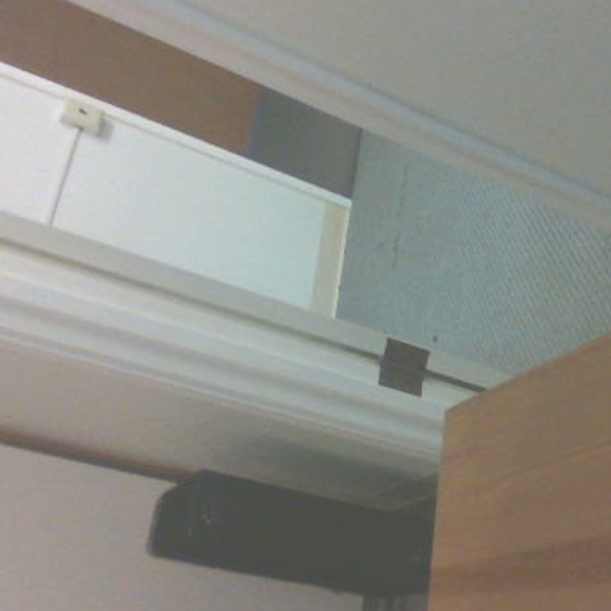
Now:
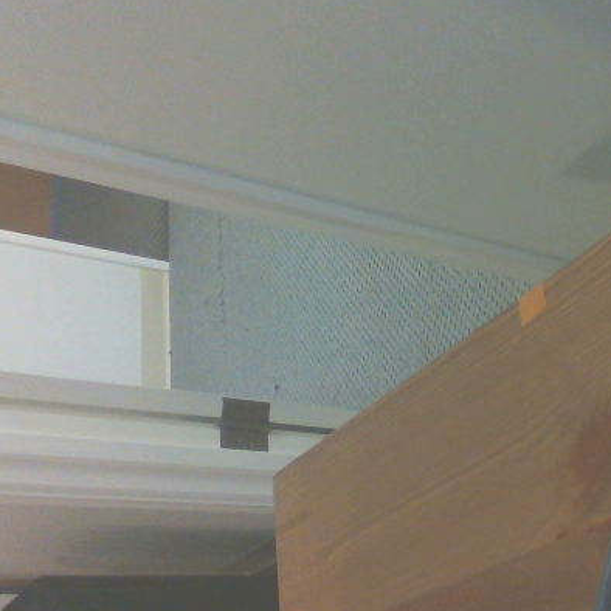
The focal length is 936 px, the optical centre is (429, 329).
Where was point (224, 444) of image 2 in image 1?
[381, 381]
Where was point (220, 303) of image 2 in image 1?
[394, 249]
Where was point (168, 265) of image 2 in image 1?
[350, 204]
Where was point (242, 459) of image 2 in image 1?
[396, 399]
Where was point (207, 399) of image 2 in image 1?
[373, 336]
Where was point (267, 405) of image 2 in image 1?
[427, 353]
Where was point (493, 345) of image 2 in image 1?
out of view
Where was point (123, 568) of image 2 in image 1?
[270, 478]
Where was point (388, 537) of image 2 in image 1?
[548, 483]
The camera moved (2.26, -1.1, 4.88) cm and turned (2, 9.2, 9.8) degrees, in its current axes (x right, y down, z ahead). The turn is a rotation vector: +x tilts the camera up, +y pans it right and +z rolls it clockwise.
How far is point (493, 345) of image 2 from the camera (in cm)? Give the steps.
In image 1: out of view, so can't triangulate
Depth by eye ≈ 52.6 cm
